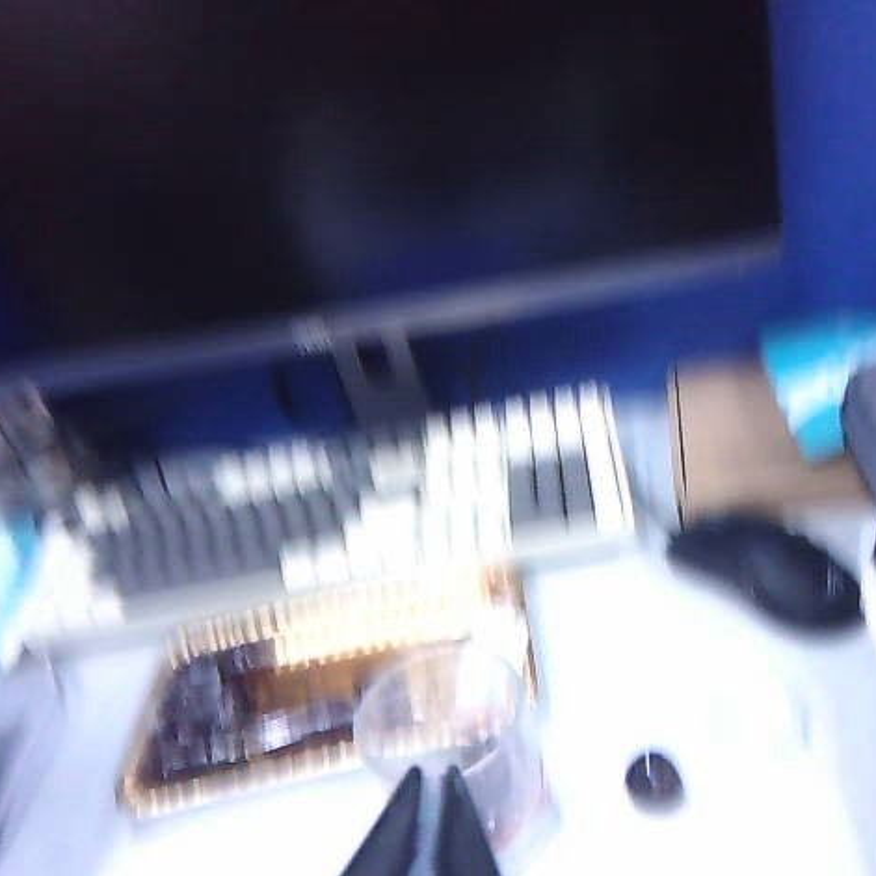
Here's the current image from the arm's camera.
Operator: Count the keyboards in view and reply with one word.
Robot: One
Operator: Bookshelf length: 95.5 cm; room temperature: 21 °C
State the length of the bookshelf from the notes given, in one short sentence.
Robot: The bookshelf is 95.5 cm long.
Operator: Figure out whether the mouse at (770,568) lies left or right of the hand.
Robot: Right
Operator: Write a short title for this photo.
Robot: Blurry View of a Cluttered Desk
Operator: How far is the spot at (655,778) from the end effector fingertips? A rough figure will do.
Robot: 0.37 m
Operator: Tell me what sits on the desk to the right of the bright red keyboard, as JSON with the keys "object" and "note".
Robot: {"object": "black computer mouse", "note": "The keyboard is white and grey, not bright red."}
